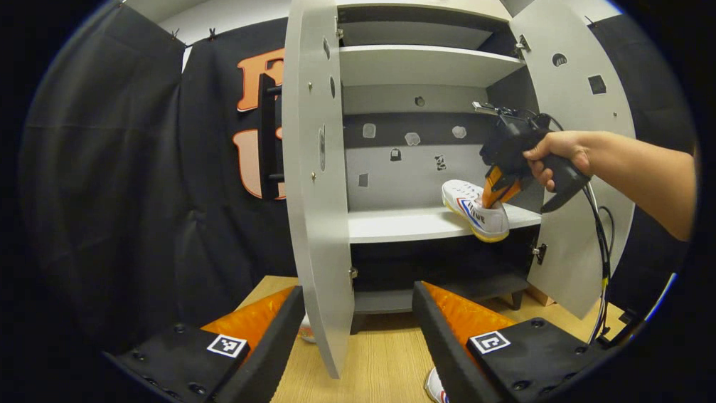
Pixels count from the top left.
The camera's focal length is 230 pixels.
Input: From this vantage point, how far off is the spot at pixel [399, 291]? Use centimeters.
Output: 54.7 cm
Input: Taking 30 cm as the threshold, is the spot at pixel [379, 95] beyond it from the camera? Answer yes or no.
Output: Yes
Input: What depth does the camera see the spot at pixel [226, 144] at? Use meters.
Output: 0.808 m
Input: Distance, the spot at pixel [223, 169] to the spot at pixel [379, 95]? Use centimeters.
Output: 70.6 cm
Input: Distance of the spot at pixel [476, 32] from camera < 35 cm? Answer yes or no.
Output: No
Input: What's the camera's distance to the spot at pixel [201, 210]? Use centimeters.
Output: 84.9 cm
